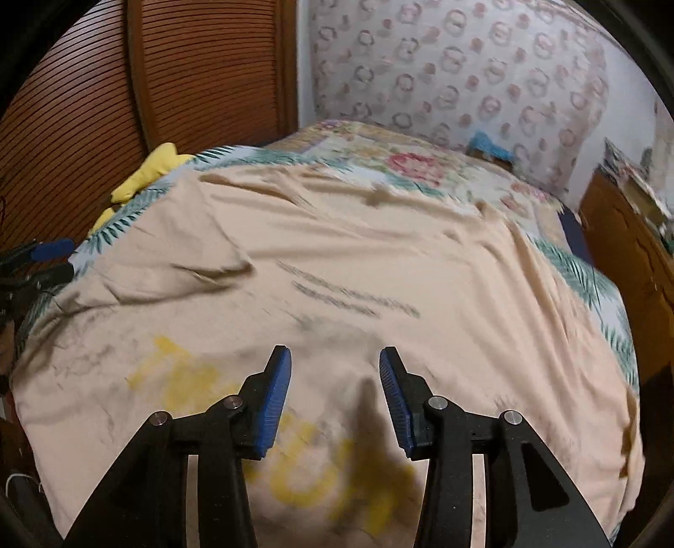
Pixel (299,367) sits 13.2 centimetres from the camera.
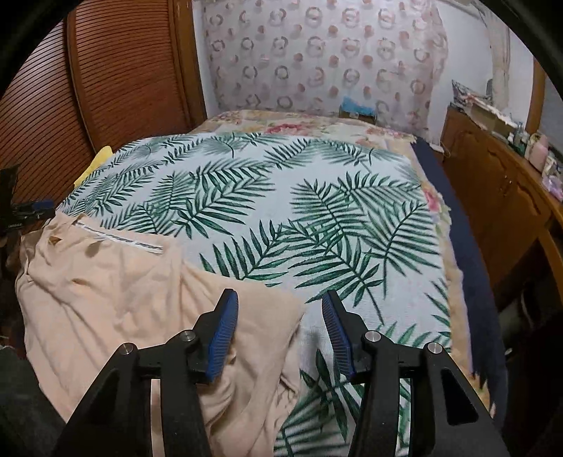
Pixel (271,368) sits 10.9 centimetres from the camera.
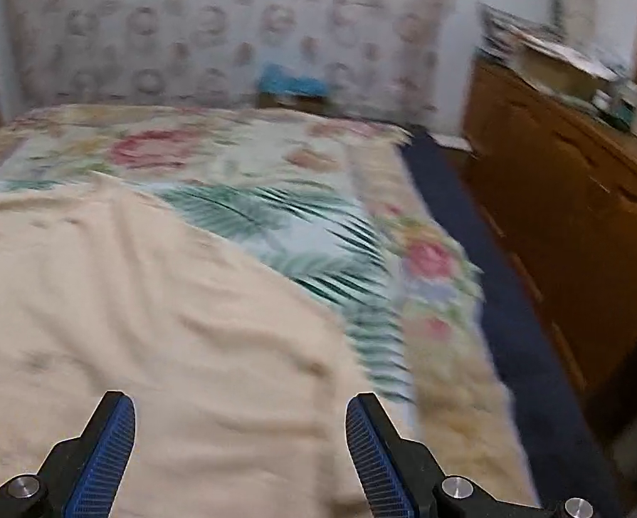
Pixel (327,67) sits 188.2 centimetres from the camera.
